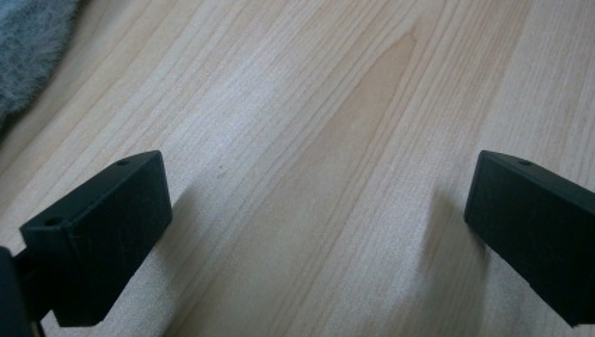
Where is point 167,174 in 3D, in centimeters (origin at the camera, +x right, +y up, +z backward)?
(-4.3, -0.2, -10.1)

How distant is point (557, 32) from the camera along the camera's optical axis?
0.418ft

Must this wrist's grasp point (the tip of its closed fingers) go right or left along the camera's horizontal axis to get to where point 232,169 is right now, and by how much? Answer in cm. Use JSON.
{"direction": "left", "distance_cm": 3.2}

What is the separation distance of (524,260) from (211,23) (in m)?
0.133

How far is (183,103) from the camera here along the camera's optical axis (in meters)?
0.111

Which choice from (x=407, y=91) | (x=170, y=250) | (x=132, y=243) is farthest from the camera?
(x=407, y=91)

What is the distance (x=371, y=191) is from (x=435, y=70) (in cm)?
5.8

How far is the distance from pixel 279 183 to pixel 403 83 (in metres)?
0.061

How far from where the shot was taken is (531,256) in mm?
67

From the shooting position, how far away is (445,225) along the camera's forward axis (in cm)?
9.6

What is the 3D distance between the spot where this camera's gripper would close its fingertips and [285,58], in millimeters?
48

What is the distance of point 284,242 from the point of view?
0.305ft

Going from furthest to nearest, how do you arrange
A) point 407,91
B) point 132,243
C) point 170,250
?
point 407,91
point 170,250
point 132,243

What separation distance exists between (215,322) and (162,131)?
2.57 inches

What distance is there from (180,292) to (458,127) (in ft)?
0.351

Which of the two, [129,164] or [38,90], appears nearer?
[129,164]

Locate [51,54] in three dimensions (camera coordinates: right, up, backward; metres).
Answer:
(-0.091, 0.042, -0.111)

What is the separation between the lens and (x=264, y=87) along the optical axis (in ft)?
0.375

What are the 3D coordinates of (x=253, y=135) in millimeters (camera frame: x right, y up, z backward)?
(-15, 12, -107)

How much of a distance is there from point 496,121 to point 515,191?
0.051m

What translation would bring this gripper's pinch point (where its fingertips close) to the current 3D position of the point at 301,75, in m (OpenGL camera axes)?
(-0.009, 0.038, -0.005)

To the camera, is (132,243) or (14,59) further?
(14,59)

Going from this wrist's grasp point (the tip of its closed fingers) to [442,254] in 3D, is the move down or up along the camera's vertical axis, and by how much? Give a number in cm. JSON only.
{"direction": "down", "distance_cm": 2.4}

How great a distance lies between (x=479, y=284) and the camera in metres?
0.089

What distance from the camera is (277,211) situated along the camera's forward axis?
0.097 m

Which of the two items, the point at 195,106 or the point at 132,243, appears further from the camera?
the point at 195,106

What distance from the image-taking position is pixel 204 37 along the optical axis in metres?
0.124
